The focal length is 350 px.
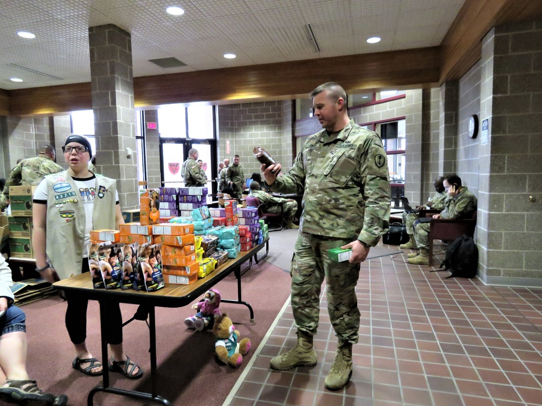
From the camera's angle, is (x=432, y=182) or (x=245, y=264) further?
(x=432, y=182)

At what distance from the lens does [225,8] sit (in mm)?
4359

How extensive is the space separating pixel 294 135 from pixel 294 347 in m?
9.78

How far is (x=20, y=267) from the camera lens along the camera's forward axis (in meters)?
4.51

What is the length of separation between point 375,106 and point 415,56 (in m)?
3.15

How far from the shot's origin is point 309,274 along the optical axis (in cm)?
220

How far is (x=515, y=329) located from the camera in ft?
9.18

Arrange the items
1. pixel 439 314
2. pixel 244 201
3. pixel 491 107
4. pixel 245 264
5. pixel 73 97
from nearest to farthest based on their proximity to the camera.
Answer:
pixel 439 314 → pixel 491 107 → pixel 245 264 → pixel 244 201 → pixel 73 97

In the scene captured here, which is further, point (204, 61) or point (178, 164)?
point (178, 164)

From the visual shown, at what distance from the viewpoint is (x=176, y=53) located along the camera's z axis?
237 inches

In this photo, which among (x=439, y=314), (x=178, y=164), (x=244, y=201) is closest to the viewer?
(x=439, y=314)

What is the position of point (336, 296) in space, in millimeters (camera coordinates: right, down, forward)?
(396, 566, 2104)

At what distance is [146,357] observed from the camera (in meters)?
2.46

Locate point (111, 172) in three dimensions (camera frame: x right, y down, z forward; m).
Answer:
(-2.30, -0.43, 5.05)

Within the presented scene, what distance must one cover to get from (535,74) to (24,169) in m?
6.11

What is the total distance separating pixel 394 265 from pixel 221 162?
8046mm

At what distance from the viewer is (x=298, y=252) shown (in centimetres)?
224

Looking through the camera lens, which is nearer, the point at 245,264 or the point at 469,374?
the point at 469,374

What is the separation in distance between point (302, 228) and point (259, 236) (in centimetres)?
97

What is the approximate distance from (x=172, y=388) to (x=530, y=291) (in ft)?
12.2

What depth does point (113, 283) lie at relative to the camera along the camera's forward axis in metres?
1.74

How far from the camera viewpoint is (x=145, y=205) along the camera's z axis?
1.92 meters

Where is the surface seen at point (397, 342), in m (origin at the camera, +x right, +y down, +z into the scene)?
(0.94, 1.04, 2.60)
